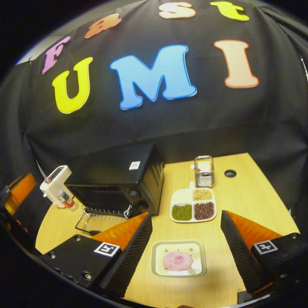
**Distance from camera: which is greater, the electric oven seen at (123, 179) or the spot at pixel (192, 193)?**
The spot at pixel (192, 193).

**Distance from camera: which is greater, the wooden table seen at (248, 201) or the small square plate seen at (195, 247)?**
The wooden table.

**Distance from camera: which is greater, the spot at pixel (193, 250) or the spot at pixel (153, 71)?**
The spot at pixel (153, 71).

**Distance from camera: which is greater, the spot at pixel (299, 135) or the spot at pixel (271, 171)?**
The spot at pixel (271, 171).

**How far does the spot at pixel (270, 184) lie from the point of view of this shot?**
About 37.3 cm.

